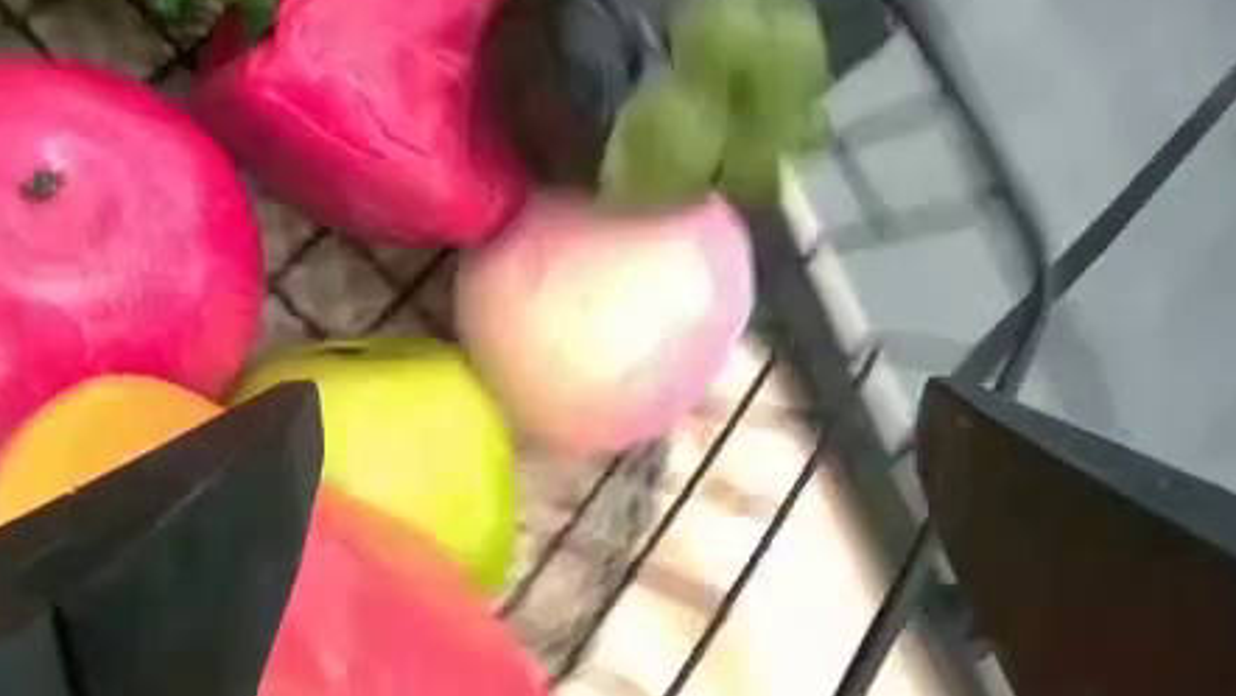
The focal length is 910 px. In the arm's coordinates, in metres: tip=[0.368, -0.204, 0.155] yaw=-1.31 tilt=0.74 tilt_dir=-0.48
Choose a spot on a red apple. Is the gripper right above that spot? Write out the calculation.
Red apple: at (26, 241)
Spot straight below the gripper: (344, 415)
Offset right in the picture ≈ -0.061 m
Offset up in the picture ≈ 0.028 m
Picture right, in the arm's axes = (cos(yaw), sin(yaw)) = (cos(-1.31), sin(-1.31)) = (0.258, -0.966)
Picture up, in the arm's axes = (-sin(yaw), cos(yaw)) = (0.966, 0.258)
Move = offset right · picture right + offset up · picture up = -0.061 · (0.258, -0.966) + 0.028 · (0.966, 0.258) = (0.011, 0.066) m
Goal = tip + move = (0.368, -0.204) + (0.011, 0.066) = (0.379, -0.138) m
Distance to move = √(0.011² + 0.066²) = 0.067 m
Lined up (within 0.02 m)? 0.067 ≥ 0.02, so no
